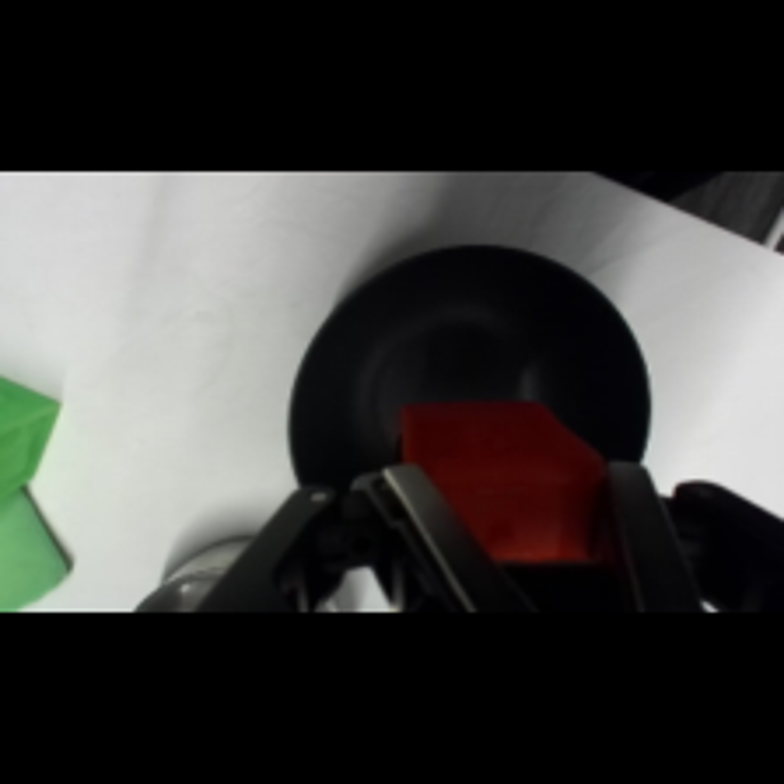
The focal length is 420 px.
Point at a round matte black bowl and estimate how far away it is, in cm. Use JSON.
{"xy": [460, 323], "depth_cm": 24.8}
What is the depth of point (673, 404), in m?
0.27
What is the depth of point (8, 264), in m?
0.23
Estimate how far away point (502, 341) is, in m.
0.25
